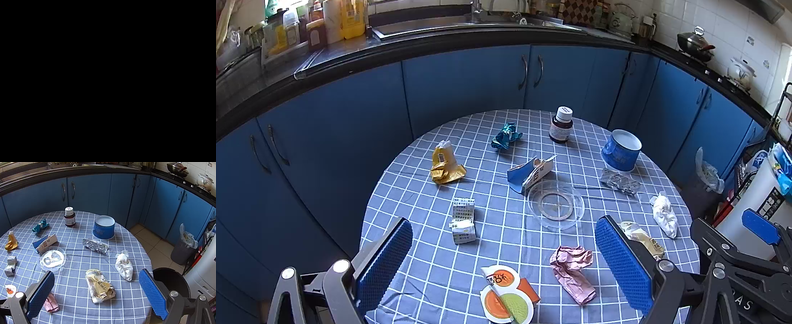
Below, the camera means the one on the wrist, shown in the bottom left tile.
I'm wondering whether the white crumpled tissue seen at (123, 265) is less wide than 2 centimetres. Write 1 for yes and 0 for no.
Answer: 0
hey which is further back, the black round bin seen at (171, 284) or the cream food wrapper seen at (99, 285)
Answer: black round bin
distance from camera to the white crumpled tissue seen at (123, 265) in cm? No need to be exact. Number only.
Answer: 29
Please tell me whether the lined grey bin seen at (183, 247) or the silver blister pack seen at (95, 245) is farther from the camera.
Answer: lined grey bin
